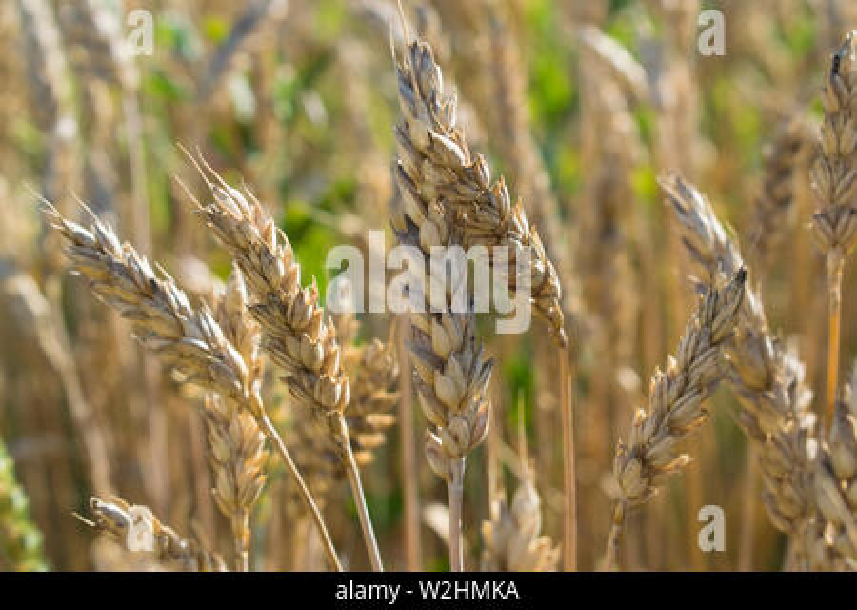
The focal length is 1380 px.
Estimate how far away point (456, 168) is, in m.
0.378
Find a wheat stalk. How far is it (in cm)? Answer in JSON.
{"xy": [477, 216], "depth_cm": 38.6}
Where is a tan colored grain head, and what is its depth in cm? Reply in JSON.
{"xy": [151, 536], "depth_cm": 42.0}
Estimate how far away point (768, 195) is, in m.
0.586
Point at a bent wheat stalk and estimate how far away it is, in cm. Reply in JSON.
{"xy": [288, 321], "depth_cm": 39.4}
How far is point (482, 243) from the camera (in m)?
0.398
